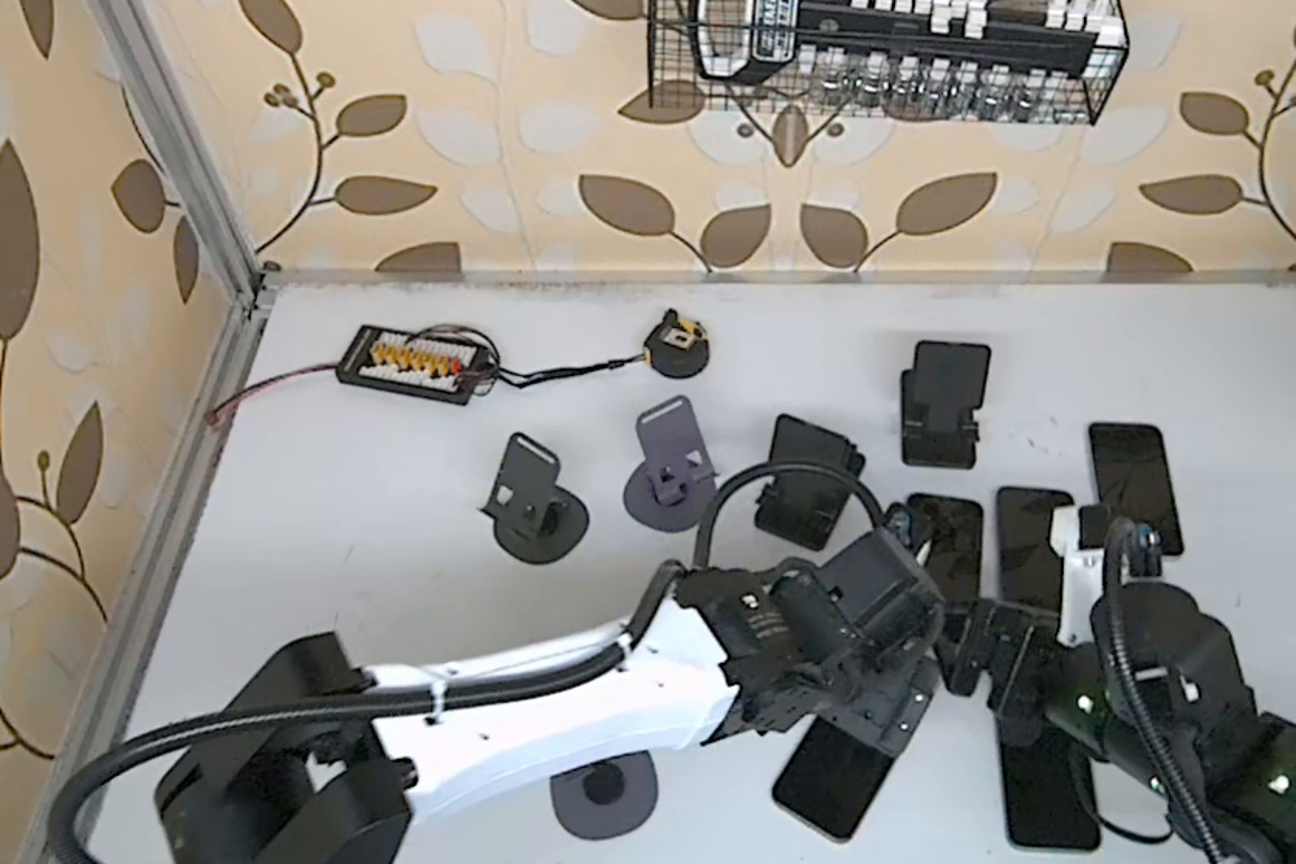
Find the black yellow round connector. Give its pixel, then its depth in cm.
(671, 332), 114.4 cm
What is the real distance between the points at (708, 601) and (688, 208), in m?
0.678
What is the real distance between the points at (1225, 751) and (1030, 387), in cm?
57.4
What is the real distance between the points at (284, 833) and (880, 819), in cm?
54.2
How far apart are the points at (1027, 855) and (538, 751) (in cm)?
51.1
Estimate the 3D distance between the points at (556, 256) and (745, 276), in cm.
21.1
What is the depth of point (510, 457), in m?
0.982
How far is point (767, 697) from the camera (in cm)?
58.1
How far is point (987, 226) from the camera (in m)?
1.216
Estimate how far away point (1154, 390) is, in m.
1.132
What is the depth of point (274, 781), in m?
0.483
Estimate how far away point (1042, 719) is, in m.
0.724
